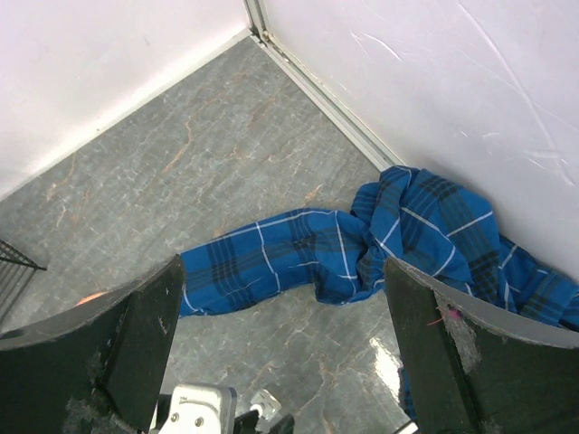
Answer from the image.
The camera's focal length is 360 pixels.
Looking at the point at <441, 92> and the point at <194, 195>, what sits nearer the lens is the point at <441, 92>.
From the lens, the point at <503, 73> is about 0.316 m away.
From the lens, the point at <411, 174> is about 0.469 m away.
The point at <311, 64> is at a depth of 0.644 m.
